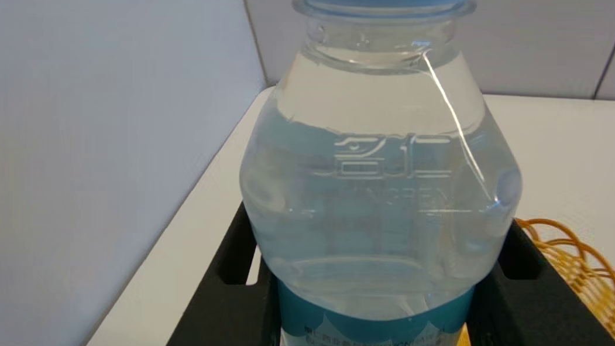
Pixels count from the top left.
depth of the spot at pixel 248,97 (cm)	50
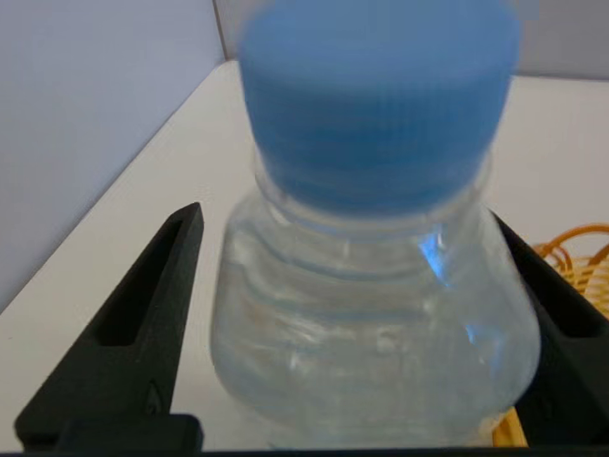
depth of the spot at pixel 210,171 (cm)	31
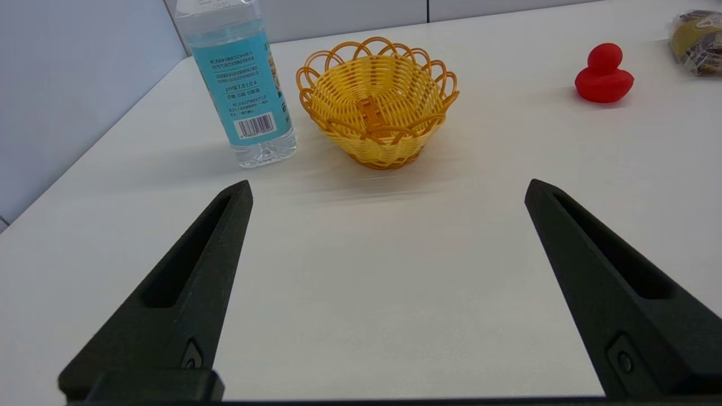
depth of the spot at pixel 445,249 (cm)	23
